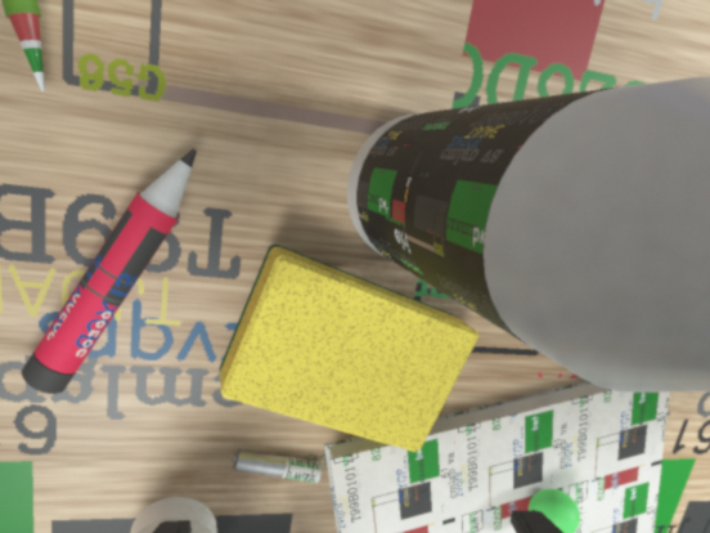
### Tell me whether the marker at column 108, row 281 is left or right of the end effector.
Pretty sure it's left.

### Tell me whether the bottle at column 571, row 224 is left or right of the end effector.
Pretty sure it's right.

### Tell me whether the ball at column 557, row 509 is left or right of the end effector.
Pretty sure it's right.

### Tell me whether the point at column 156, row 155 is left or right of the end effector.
Pretty sure it's left.

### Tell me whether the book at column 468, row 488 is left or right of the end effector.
Pretty sure it's right.

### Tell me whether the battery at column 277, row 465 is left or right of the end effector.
Pretty sure it's left.

